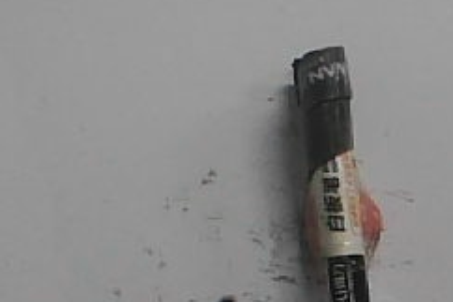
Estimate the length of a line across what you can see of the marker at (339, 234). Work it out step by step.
Physical span: about 2.1 cm
Edges: (308, 237), (363, 233)
Span in the image = sqrt((363 - 308)^2 + (237 - 233)^2) = 55 px
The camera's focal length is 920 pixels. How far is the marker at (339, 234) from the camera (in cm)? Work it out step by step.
Distance from the camera = focal length * physical span / span in the image = 920 * 2.1 / 55 = 35.1 cm
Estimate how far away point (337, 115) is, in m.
0.341
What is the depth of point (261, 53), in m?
0.378
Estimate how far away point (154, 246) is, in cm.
36.2
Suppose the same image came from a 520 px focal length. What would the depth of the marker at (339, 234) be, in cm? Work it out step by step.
Distance from the camera = focal length * physical span / span in the image = 520 * 2.1 / 55 = 19.9 cm
